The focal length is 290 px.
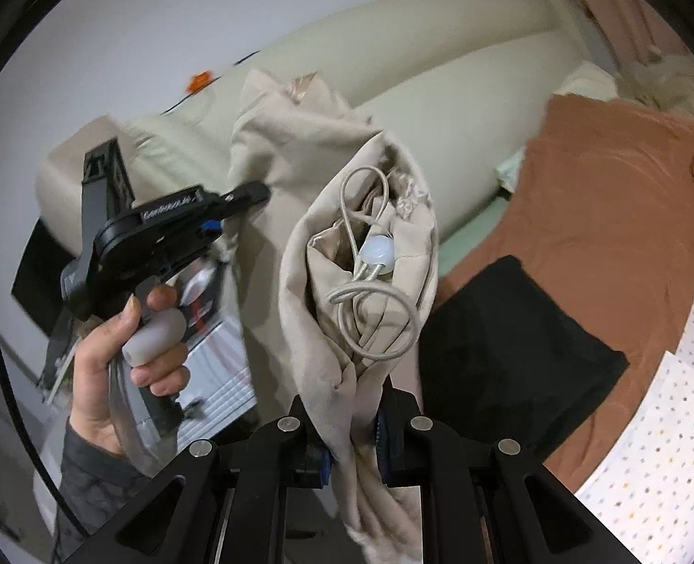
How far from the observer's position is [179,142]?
41.0 centimetres

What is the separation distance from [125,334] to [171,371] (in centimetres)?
3.5

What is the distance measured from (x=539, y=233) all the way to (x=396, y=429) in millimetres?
560

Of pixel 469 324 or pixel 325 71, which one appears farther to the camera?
pixel 325 71

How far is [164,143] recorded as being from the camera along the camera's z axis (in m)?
0.39

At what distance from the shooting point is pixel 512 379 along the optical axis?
9.90 inches

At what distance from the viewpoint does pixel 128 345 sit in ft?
0.40

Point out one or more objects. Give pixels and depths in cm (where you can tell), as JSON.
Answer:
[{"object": "garment", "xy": [347, 263]}, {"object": "dotted white cover", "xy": [665, 465]}, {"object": "white toggle", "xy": [378, 254]}, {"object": "black folded cloth", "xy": [510, 347], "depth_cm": 28.0}, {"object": "rust-brown sheet", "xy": [618, 216]}]

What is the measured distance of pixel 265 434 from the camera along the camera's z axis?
7.3cm

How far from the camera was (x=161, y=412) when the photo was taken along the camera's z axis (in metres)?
0.13

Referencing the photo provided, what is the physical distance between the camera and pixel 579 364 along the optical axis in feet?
0.70

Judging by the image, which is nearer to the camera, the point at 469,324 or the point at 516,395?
the point at 516,395

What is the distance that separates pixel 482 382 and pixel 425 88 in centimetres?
62.2

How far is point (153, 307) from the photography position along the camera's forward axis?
0.14 m

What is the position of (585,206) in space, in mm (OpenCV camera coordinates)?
(463, -153, 403)

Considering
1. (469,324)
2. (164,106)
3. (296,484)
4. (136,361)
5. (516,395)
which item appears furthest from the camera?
(164,106)

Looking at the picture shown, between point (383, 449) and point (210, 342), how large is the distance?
0.36 m

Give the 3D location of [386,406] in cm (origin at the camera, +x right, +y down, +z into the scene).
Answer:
(1.3, 4.1, 8.8)
